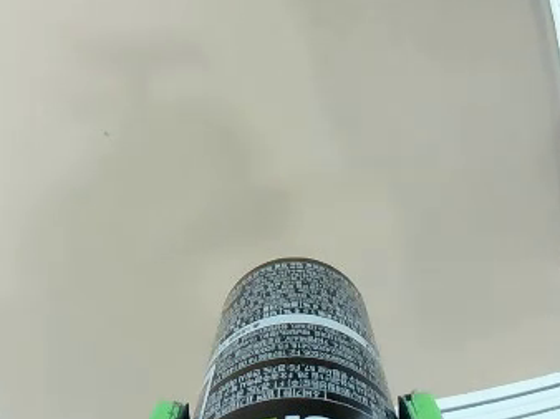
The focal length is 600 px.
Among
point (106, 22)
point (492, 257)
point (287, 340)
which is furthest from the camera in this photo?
point (492, 257)

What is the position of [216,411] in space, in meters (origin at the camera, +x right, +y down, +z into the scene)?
(-0.013, 0.044, 0.126)

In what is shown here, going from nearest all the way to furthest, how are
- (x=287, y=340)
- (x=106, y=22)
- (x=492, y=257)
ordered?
(x=287, y=340)
(x=106, y=22)
(x=492, y=257)

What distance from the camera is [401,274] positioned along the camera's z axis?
0.432m

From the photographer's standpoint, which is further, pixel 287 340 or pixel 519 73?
pixel 519 73

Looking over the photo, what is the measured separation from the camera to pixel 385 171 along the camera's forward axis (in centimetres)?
41.5

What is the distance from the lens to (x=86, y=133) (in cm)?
41.2

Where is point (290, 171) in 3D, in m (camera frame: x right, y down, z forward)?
(0.008, -0.026, 0.416)

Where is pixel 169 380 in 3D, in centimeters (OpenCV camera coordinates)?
(-8.6, 13.5, 45.7)

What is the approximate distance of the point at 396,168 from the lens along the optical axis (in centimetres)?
41.4

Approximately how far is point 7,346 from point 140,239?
0.157 metres

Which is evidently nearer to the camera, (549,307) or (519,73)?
(519,73)

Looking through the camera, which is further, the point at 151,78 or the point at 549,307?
the point at 549,307

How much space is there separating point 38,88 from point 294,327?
330 mm

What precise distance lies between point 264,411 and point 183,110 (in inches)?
12.49

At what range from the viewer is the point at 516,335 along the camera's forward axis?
0.442 metres

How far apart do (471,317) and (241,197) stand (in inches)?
7.72

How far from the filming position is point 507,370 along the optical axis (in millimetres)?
449

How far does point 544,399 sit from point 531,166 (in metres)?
0.343

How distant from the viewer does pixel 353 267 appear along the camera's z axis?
43.1cm

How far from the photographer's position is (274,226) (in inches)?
16.76

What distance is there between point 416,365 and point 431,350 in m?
0.017

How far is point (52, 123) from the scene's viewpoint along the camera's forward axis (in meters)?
0.410
